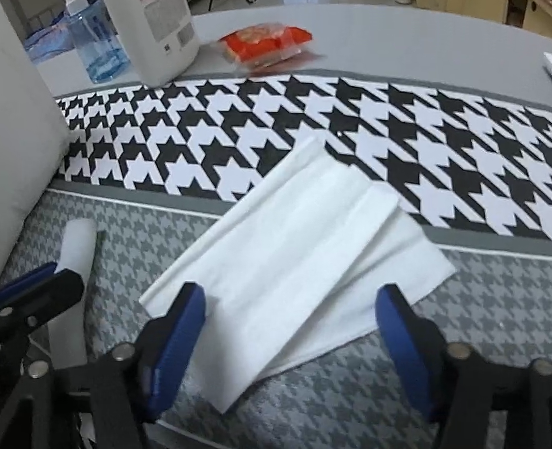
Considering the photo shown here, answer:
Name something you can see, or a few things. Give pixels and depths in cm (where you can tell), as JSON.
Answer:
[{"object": "folded white tissue sheet", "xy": [299, 262], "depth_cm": 13.0}, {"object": "red snack packet", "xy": [266, 42], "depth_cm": 21.0}, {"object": "small clear blue spray bottle", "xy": [87, 34]}]

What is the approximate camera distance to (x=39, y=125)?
0.18 m

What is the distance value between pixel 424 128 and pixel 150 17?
0.22 m

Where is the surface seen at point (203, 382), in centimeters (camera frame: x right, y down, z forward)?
(-2.9, 6.2, 11.2)

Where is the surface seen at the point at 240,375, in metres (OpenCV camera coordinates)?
(-0.014, 0.056, 0.109)

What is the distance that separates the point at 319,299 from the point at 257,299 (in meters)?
0.03

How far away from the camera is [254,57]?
21.3 cm

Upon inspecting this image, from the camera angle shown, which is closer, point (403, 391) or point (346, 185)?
point (403, 391)

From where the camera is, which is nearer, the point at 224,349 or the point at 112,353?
the point at 112,353

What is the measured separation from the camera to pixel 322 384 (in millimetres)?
112

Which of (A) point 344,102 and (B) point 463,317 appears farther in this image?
(A) point 344,102

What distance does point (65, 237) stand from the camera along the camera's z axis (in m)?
0.16

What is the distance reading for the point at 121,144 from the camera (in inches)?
8.46

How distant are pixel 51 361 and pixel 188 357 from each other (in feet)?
0.32

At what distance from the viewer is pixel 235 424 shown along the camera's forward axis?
0.11m

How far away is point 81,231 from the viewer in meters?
0.16

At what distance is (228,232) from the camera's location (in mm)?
140

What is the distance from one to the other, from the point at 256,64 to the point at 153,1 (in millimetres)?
102
